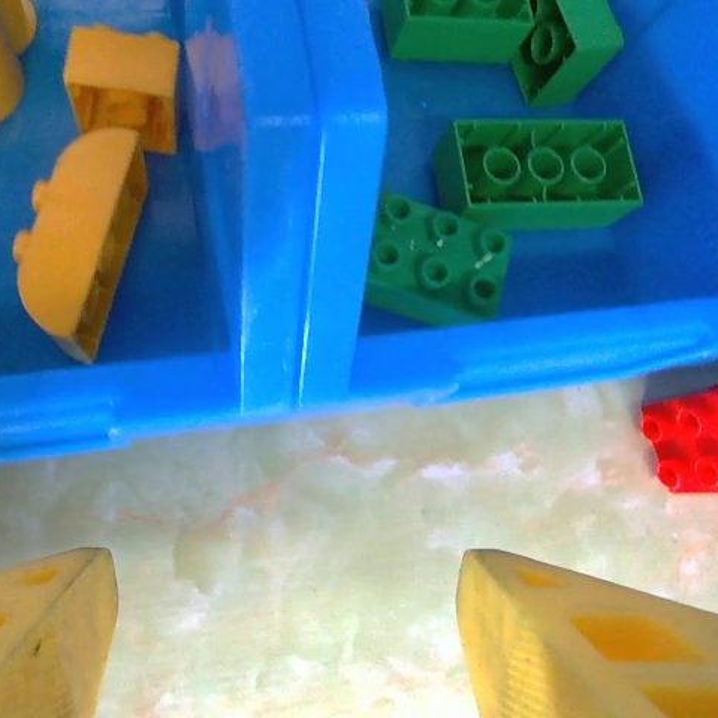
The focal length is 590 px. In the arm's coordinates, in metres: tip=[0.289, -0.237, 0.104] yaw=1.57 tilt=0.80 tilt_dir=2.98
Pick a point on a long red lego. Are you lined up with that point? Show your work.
Long red lego: pixel (703, 433)
Spot straight below the gripper: (238, 532)
Offset right in the picture: about 0.140 m
Offset up in the picture: about 0.032 m
Picture right, in the arm's axes = (cos(yaw), sin(yaw)) = (cos(1.57), sin(1.57)) = (0.001, 1.000)
Picture up, in the arm's axes = (-sin(yaw), cos(yaw)) = (-1.000, 0.001)
Move = offset right * picture right + offset up * picture up = 0.140 * (0.001, 1.000) + 0.032 * (-1.000, 0.001) = (-0.032, 0.140) m
New position = tip + move = (0.289, -0.237) + (-0.032, 0.140) = (0.257, -0.097) m
Length of the move = sqrt((-0.032)^2 + 0.140^2) = 0.144 m
Lined up (within 0.02 m)? 0.144 >= 0.02, so no
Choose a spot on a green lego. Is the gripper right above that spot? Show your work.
Green lego: pixel (507, 172)
Spot straight below the gripper: (238, 532)
Offset right in the picture: about 0.085 m
Offset up in the picture: about 0.119 m
Picture right, in the arm's axes = (cos(yaw), sin(yaw)) = (cos(1.57), sin(1.57)) = (0.001, 1.000)
Picture up, in the arm's axes = (-sin(yaw), cos(yaw)) = (-1.000, 0.001)
Move = offset right * picture right + offset up * picture up = 0.085 * (0.001, 1.000) + 0.119 * (-1.000, 0.001) = (-0.119, 0.085) m
New position = tip + move = (0.289, -0.237) + (-0.119, 0.085) = (0.170, -0.152) m
Length of the move = sqrt((-0.119)^2 + 0.085^2) = 0.146 m
Lined up (within 0.02 m)? 0.146 >= 0.02, so no
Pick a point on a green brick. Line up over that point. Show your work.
Green brick: pixel (437, 30)
Spot straight below the gripper: (238, 532)
Offset right in the picture: about 0.062 m
Offset up in the picture: about 0.171 m
Picture right, in the arm's axes = (cos(yaw), sin(yaw)) = (cos(1.57), sin(1.57)) = (0.001, 1.000)
Picture up, in the arm's axes = (-sin(yaw), cos(yaw)) = (-1.000, 0.001)
Move = offset right * picture right + offset up * picture up = 0.062 * (0.001, 1.000) + 0.171 * (-1.000, 0.001) = (-0.171, 0.062) m
New position = tip + move = (0.289, -0.237) + (-0.171, 0.062) = (0.118, -0.175) m
Length of the move = sqrt((-0.171)^2 + 0.062^2) = 0.182 m
Already lined up (within 0.02 m)? 0.182 >= 0.02, so no
